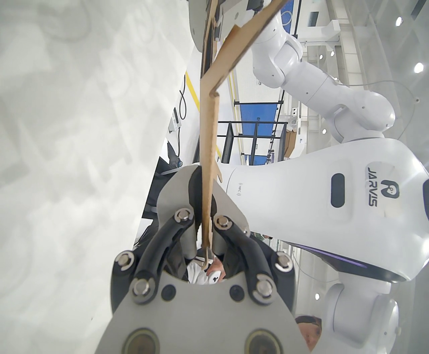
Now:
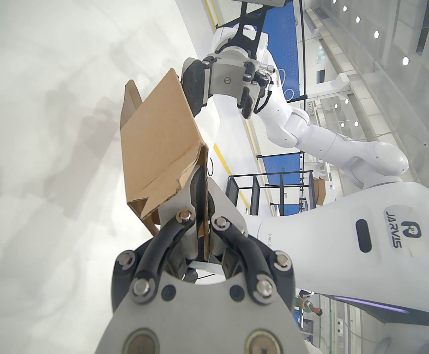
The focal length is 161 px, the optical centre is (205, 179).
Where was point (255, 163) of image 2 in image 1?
[232, 110]
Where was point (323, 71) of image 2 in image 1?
[316, 13]
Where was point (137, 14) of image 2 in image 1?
out of view
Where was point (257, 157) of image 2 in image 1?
[235, 103]
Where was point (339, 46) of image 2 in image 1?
out of view
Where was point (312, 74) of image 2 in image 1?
[306, 15]
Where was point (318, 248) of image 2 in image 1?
[287, 199]
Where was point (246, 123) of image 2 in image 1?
hidden
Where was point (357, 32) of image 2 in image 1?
out of view
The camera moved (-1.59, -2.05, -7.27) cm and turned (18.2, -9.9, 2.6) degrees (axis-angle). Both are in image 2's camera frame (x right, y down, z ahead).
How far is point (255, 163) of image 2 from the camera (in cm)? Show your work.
Same point in image 1: (232, 110)
Lens distortion: small
Without the rotation = (232, 110) rotated by (-18.2, 9.9, -2.6) degrees = (257, 162)
Disparity in x = 257 − 255 = 2 px, too small to triangulate
Depth by eye ≈ 413.0 cm
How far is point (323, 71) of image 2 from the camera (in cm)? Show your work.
Same point in image 1: (316, 13)
Lens distortion: too large to triangulate
Depth by eye ≈ 457.1 cm
